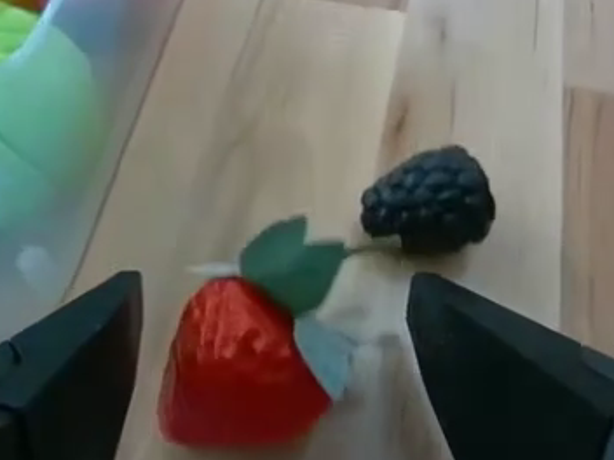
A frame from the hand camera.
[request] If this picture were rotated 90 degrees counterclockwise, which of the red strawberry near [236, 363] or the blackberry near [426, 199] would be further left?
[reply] the blackberry
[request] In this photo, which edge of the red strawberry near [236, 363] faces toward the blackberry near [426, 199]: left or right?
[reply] right
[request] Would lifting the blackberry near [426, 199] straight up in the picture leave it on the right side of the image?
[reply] yes
